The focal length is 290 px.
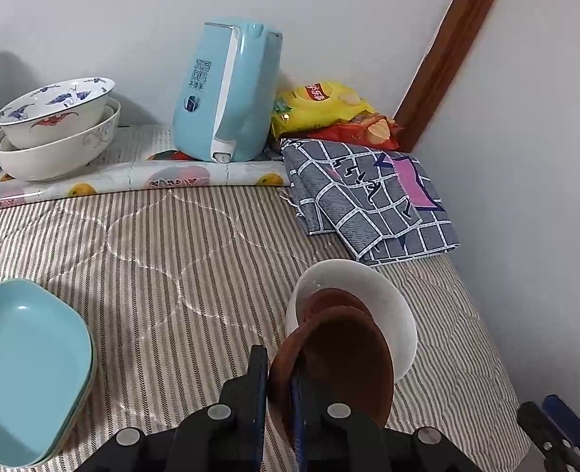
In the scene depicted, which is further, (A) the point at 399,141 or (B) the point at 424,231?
(A) the point at 399,141

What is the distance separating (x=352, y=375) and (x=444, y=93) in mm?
658

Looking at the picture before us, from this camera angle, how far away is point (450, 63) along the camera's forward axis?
19.56 inches

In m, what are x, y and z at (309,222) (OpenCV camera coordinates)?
(0.024, -0.016, 0.365)

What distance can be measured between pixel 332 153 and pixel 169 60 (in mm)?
307

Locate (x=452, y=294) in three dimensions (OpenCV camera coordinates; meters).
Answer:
(0.252, 0.081, 0.400)

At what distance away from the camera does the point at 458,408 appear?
0.264m

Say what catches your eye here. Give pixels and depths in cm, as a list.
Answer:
- blue kettle (228, 91): 28.5 cm

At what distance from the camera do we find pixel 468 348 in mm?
334

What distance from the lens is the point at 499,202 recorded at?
1.511ft

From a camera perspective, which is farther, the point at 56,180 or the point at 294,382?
the point at 56,180

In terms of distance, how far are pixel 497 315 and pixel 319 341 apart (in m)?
0.531

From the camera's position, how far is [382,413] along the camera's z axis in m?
0.121

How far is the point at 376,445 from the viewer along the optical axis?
0.187ft

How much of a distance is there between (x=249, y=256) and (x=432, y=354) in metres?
0.249

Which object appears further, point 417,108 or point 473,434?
point 417,108

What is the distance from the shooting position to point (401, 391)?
0.260m

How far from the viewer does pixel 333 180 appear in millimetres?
352
